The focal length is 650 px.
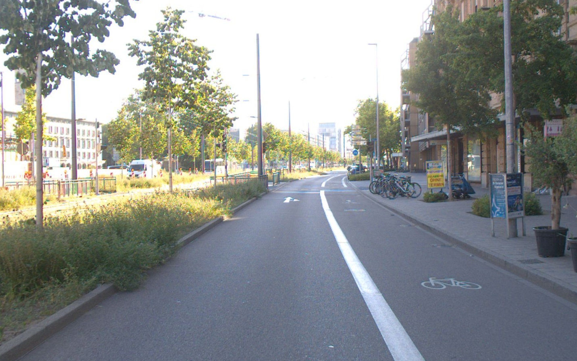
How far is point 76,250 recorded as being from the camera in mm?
8010

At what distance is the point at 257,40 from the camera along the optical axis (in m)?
42.8

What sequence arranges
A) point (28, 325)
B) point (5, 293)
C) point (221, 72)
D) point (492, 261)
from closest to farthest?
1. point (28, 325)
2. point (5, 293)
3. point (492, 261)
4. point (221, 72)

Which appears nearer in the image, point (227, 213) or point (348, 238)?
point (348, 238)

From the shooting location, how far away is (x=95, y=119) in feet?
134

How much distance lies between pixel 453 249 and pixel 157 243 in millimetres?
6287

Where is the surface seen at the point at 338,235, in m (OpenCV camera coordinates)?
(1.19, 1.23, 15.26)

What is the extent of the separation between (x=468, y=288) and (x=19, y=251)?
5.52m

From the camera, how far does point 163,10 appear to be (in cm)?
1883

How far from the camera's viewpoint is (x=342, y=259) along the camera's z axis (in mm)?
11162

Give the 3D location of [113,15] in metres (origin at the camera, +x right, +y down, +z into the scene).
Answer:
(-2.56, -2.30, 9.59)

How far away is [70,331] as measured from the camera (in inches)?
242

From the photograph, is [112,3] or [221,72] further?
[221,72]

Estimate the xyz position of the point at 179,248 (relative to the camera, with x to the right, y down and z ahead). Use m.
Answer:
(-1.79, 1.05, 10.79)

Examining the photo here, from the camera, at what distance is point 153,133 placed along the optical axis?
6206cm

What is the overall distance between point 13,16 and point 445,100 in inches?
796

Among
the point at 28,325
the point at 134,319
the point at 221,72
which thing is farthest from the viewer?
the point at 221,72

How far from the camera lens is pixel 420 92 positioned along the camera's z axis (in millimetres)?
26407

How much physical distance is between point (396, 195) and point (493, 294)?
22.2 m

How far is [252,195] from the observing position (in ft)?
95.0

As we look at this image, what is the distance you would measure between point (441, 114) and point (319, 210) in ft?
24.7

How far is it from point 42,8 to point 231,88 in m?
20.8
